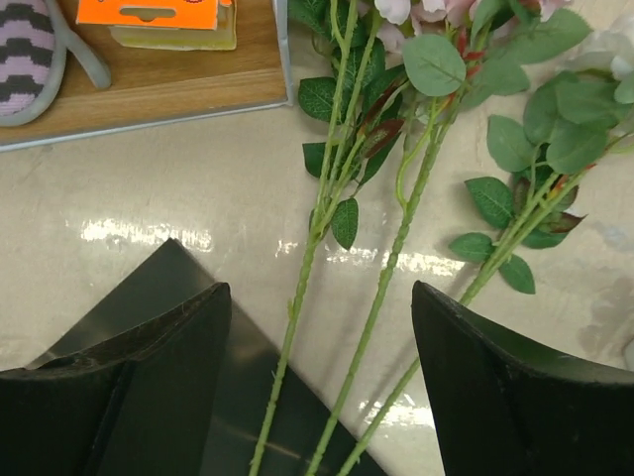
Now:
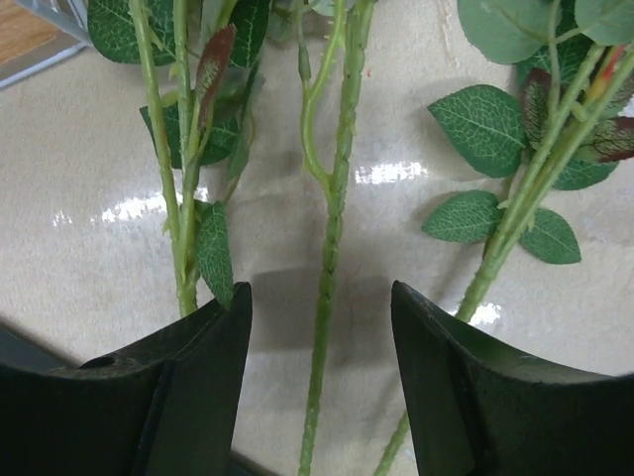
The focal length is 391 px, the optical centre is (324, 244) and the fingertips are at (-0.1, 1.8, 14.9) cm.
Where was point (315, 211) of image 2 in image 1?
[388, 223]
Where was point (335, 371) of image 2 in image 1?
[377, 329]
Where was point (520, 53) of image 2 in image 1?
[517, 167]
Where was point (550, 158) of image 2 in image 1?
[524, 224]
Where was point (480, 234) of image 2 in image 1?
[480, 259]
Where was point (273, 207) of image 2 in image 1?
[363, 216]
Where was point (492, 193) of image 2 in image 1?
[490, 238]
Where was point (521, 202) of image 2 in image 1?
[505, 245]
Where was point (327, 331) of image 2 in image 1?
[383, 297]
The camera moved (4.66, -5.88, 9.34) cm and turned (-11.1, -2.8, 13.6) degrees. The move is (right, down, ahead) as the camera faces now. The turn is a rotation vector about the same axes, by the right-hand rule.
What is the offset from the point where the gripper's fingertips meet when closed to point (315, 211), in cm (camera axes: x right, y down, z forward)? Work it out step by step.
Same point in image 1: (388, 223)
Lens distortion: small
Without the rotation = (388, 223) rotated by (11.1, 2.8, -13.6) degrees = (394, 128)
Shift in y = 128 − 211 = -83 px
Pixels from centre = 128 − 244 = -116 px
Depth = (focal length × move down − pixels from centre × move ahead) / shift = (391 × (-5.88) − (-116) × 9.34) / (-83) = (-2299.08 − (-1083.44)) / (-83) = -1215.64 / (-83) = 14.6 cm
Right of the camera = (x − centre x) × depth / focal length = (315 − 324) × 14.6 / 391 = -0.3 cm
Down from the camera = (y − centre y) × depth / focal length = (211 − 244) × 14.6 / 391 = -1.2 cm
Offset = (right, down, depth) − fingertips = (-0.3, -1.2, 14.6) − (-0.1, 1.8, 14.9) = (-0.2, -3.0, -0.3) cm
Between the fingers? no
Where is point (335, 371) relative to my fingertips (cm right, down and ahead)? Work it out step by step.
Same point in image 1: (377, 329)
Lens distortion: small
Without the rotation = (377, 329) rotated by (11.1, 2.8, -13.6) degrees = (405, 236)
Shift in y = 236 − 371 = -135 px
Pixels from centre = 236 − 244 = -8 px
Depth = (focal length × move down − pixels from centre × move ahead) / shift = (391 × (-5.88) − (-8) × 9.34) / (-135) = (-2299.08 − (-74.72)) / (-135) = -2224.36 / (-135) = 16.5 cm
Right of the camera = (x − centre x) × depth / focal length = (335 − 324) × 16.5 / 391 = 0.5 cm
Down from the camera = (y − centre y) × depth / focal length = (371 − 244) × 16.5 / 391 = 5.4 cm
Offset = (right, down, depth) − fingertips = (0.5, 5.4, 16.5) − (-0.1, 1.8, 14.9) = (0.6, 3.6, 1.6) cm
Between the fingers? no
